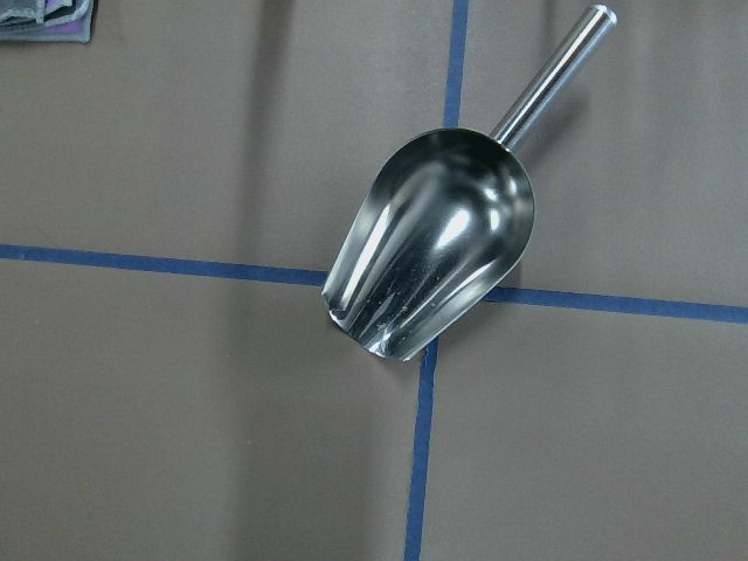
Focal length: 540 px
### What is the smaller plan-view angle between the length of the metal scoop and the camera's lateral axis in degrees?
45 degrees.

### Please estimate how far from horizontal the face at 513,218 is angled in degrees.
35 degrees.

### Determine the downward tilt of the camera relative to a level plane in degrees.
83 degrees.

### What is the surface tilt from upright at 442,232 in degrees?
80 degrees.

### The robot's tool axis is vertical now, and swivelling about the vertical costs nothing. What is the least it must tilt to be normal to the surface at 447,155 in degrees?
33 degrees.

